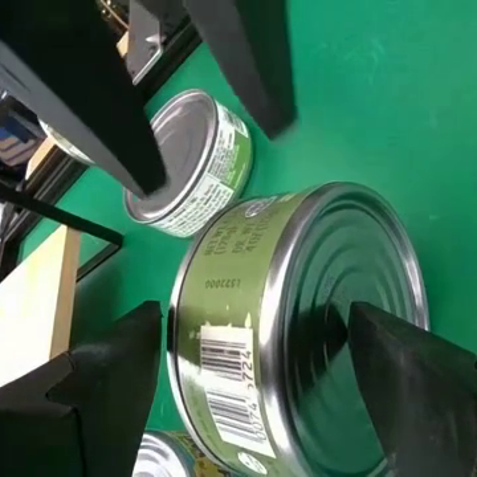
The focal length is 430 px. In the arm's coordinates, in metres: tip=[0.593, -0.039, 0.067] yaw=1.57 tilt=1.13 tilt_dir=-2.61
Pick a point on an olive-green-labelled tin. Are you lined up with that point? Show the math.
Olive-green-labelled tin: at (171, 457)
Spot straight below the gripper: (260, 317)
Error right in the image ≈ -0.080 m
Error up in the image ≈ -0.026 m
Image right, in the arm's axes = (cos(yaw), sin(yaw)) = (cos(1.57), sin(1.57)) = (0.001, 1.000)
Image up, in the arm's axes = (-sin(yaw), cos(yaw)) = (-1.000, 0.001)
Move = error right × image right + error up × image up = -0.080 × (0.001, 1.000) + (-0.026) × (-1.000, 0.001) = (0.026, -0.080) m
Goal = tip + move = (0.593, -0.039) + (0.026, -0.080) = (0.619, -0.119) m
Distance to move = √(0.026² + (-0.080)²) = 0.084 m
Lined up (within 0.02 m)? 0.084 ≥ 0.02, so no
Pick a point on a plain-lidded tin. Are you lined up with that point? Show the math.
Plain-lidded tin: at (200, 133)
Spot straight below the gripper: (260, 317)
Error right in the image ≈ -0.062 m
Error up in the image ≈ 0.132 m
Image right, in the arm's axes = (cos(yaw), sin(yaw)) = (cos(1.57), sin(1.57)) = (0.001, 1.000)
Image up, in the arm's axes = (-sin(yaw), cos(yaw)) = (-1.000, 0.001)
Move = error right × image right + error up × image up = -0.062 × (0.001, 1.000) + 0.132 × (-1.000, 0.001) = (-0.132, -0.062) m
Goal = tip + move = (0.593, -0.039) + (-0.132, -0.062) = (0.461, -0.101) m
Distance to move = √((-0.132)² + (-0.062)²) = 0.146 m
Lined up (within 0.02 m)? 0.146 ≥ 0.02, so no
